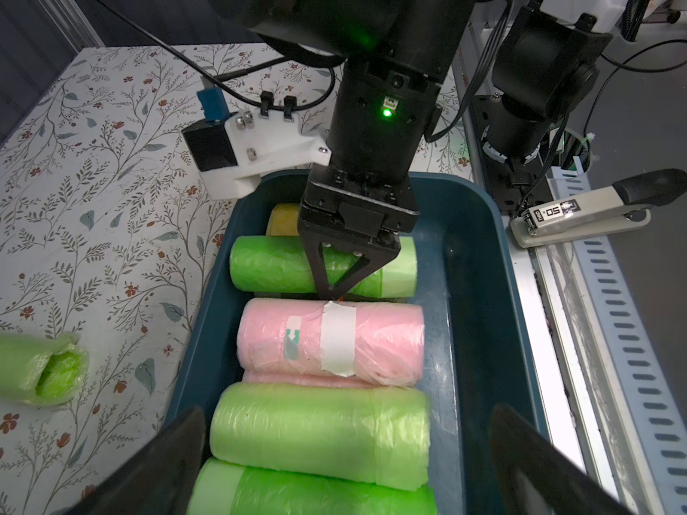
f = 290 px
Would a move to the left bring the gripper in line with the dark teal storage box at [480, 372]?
no
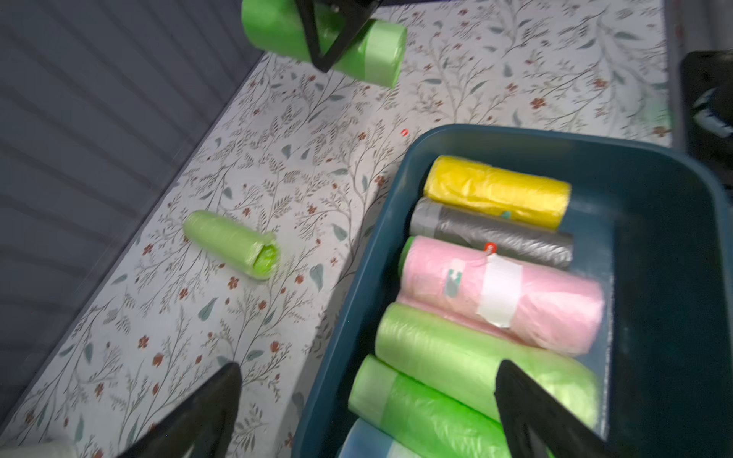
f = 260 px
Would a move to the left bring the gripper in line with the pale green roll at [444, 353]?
no
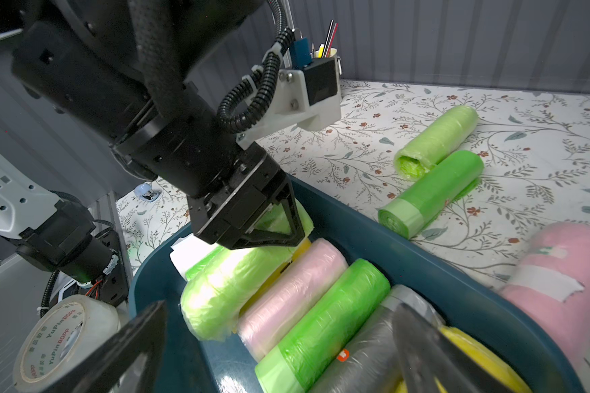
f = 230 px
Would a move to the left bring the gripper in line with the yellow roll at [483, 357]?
no
